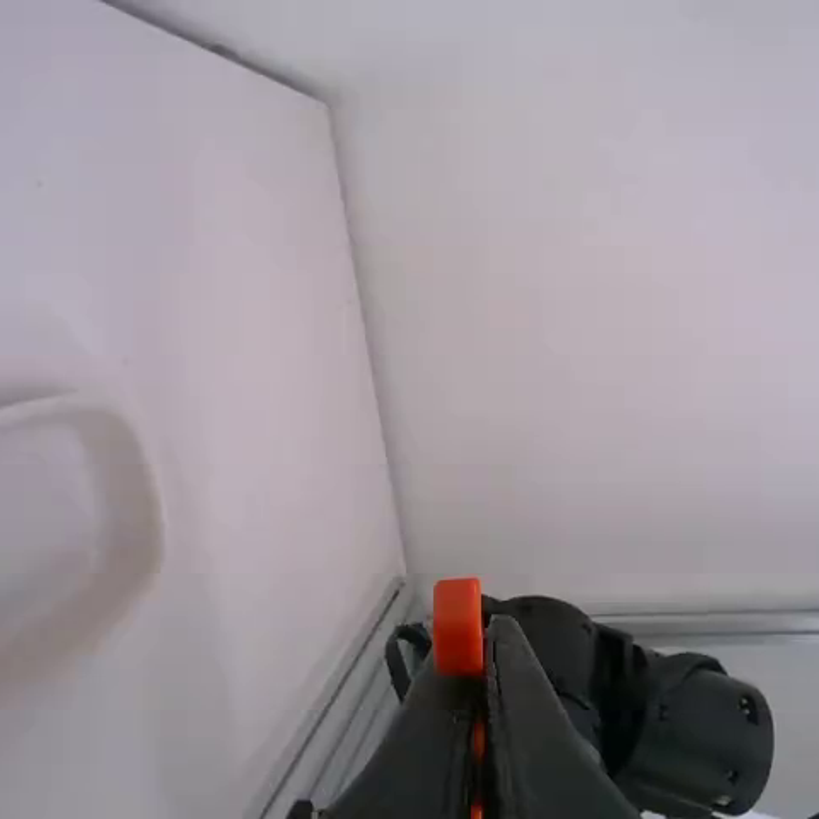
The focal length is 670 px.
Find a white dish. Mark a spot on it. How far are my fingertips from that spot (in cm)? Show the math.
Where the fingertips would meet: at (478, 657), depth ~ 9.5 cm
White dish: at (38, 511), depth ~ 40.0 cm
Forward = object depth - fingertip depth = 40.0 - 9.5 = 30.5 cm
Right of the fingertips ~ -26.5 cm
Down from the fingertips ~ 2.3 cm
Total distance = sqrt(forward**2 + right**2 + down**2) = sqrt(30.5**2 + (-26.5)**2 + 2.3**2) = 40.5 cm
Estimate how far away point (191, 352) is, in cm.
56.5
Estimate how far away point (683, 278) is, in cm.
86.9
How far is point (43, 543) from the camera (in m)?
0.40
